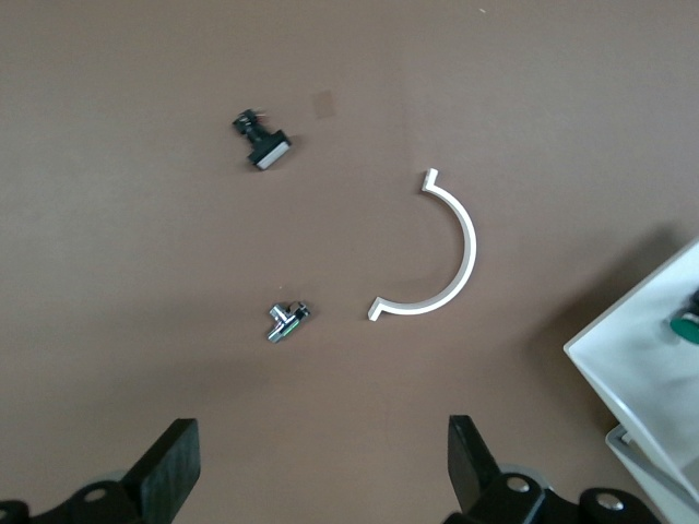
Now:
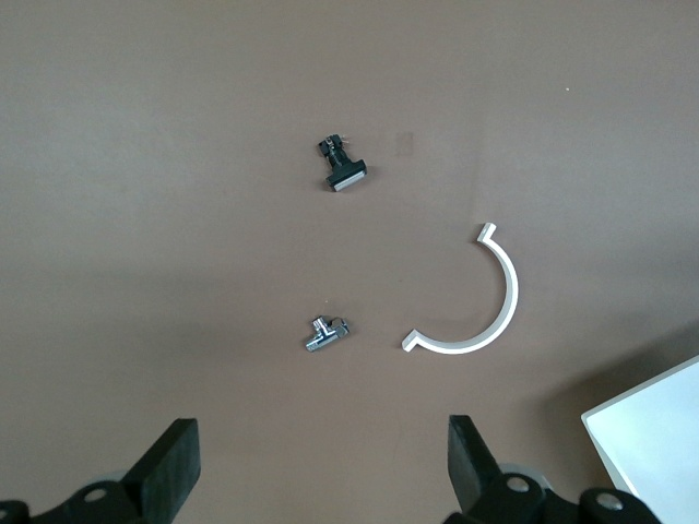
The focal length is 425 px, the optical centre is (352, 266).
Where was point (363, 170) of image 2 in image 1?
[284, 141]
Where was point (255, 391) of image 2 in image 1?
[227, 396]
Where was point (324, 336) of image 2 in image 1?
[285, 324]
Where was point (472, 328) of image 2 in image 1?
[437, 282]
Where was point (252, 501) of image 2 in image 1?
[252, 508]
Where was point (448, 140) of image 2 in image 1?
[369, 90]
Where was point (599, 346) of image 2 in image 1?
[570, 273]
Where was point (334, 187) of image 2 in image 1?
[259, 165]
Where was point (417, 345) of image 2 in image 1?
[383, 312]
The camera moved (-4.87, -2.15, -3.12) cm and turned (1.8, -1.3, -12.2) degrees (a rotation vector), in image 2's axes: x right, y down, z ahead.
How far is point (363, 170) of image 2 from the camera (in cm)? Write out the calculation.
Same point in image 1: (284, 141)
Lens distortion: small
With the camera's turn undone = (284, 141) rotated by (-1.8, 1.3, 12.2) degrees = (321, 145)
Disparity in x = 321 − 363 = -42 px
Pixels from centre = 321 − 352 = -31 px
Depth = (focal length × move right − pixels from centre × move ahead) ÷ disparity = (425 × (-4.87) − (-31) × (-3.12)) ÷ (-42) = (-2069.75 − 96.72) ÷ (-42) = -2166.47 ÷ (-42) = 51.6 cm
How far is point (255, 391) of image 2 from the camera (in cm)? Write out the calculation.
Same point in image 1: (227, 396)
Lens distortion: small
With the camera's turn undone = (227, 396) rotated by (-1.8, 1.3, 12.2) degrees = (210, 381)
Disparity in x = 210 − 255 = -45 px
Pixels from centre = 210 − 352 = -142 px
Depth = (focal length × move right − pixels from centre × move ahead) ÷ disparity = (425 × (-4.87) − (-142) × (-3.12)) ÷ (-45) = (-2069.75 − 443.04) ÷ (-45) = -2512.79 ÷ (-45) = 55.8 cm
